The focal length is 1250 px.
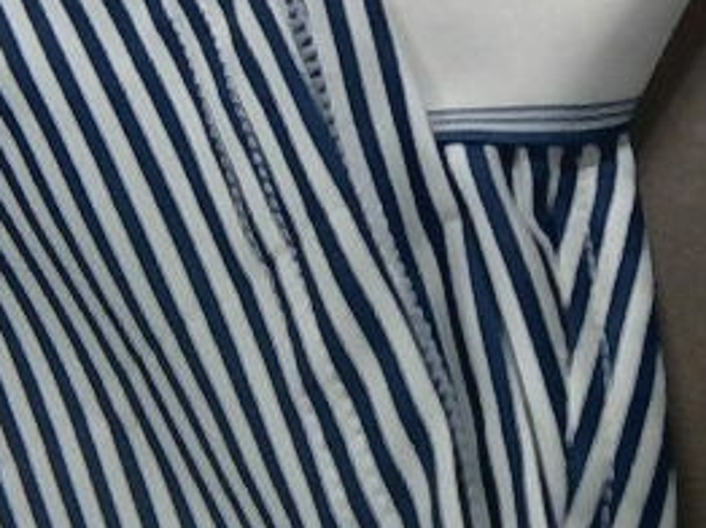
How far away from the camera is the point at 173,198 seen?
0.204 m

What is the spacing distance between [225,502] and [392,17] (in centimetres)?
8.2

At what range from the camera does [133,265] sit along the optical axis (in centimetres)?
20.7

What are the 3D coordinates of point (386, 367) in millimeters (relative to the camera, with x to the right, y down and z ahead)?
(5, 16, 192)

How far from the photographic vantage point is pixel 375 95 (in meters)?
0.196

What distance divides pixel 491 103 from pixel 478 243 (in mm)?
23

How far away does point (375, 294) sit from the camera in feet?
0.635

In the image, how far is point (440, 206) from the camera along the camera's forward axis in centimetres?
19.3

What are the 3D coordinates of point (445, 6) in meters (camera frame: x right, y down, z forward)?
(0.015, -0.041, 0.198)

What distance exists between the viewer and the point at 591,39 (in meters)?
0.193

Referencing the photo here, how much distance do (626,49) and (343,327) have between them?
6.2 cm

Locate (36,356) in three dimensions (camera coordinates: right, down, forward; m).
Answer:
(-0.054, 0.016, 0.220)

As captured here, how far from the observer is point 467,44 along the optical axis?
7.74 inches

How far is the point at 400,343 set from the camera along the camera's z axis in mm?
192

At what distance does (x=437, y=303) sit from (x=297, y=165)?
0.102 feet

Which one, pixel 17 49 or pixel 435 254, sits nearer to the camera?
pixel 435 254

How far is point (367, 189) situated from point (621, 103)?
0.043 m

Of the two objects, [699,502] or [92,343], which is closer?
[699,502]

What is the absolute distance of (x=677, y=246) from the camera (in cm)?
19.5

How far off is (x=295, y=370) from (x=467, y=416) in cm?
2.8

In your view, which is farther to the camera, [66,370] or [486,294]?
[66,370]
